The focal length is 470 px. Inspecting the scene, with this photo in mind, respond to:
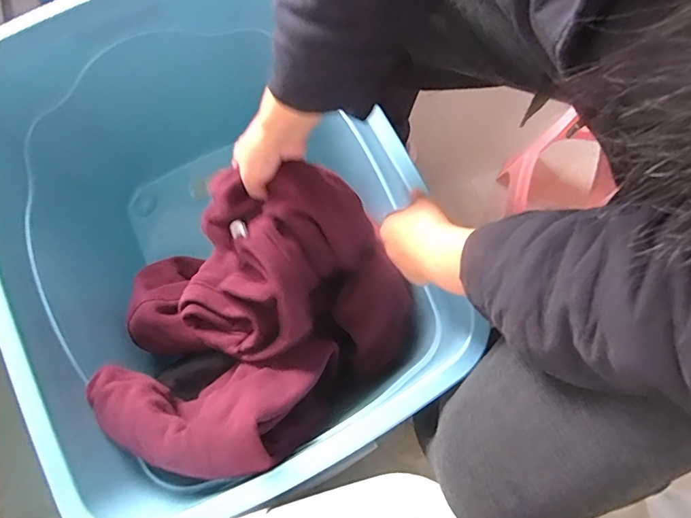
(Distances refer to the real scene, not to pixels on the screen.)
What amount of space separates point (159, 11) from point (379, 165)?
1.383 ft

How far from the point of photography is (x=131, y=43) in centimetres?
70.0

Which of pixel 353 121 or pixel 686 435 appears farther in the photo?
pixel 353 121

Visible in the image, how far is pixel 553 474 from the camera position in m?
0.329

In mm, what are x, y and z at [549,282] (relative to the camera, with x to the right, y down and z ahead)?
(134, 15, 303)

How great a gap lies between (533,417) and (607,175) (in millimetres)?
327

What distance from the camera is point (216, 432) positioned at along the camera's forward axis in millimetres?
449

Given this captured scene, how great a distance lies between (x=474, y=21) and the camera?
44.8cm

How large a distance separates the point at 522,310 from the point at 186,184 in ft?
2.670

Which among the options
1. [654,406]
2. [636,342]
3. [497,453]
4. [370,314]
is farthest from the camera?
[370,314]

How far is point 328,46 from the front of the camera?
37.5cm

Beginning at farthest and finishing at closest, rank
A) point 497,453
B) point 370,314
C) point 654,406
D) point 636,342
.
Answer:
point 370,314 → point 497,453 → point 654,406 → point 636,342

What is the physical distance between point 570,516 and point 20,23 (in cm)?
80.6

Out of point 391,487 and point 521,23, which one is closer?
point 521,23

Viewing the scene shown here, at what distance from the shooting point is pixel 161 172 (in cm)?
92.7

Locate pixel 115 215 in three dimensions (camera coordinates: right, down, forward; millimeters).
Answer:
(-440, -83, 909)

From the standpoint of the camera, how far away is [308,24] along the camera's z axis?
0.373m

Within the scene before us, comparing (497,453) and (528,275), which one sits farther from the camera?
(497,453)

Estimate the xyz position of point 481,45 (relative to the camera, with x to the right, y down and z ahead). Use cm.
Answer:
(13.7, -21.6, 46.9)

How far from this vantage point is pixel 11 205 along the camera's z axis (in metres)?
0.706

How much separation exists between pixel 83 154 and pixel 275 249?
48.1 centimetres

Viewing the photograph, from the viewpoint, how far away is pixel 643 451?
0.314 m

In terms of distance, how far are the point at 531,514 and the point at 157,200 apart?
85.4cm
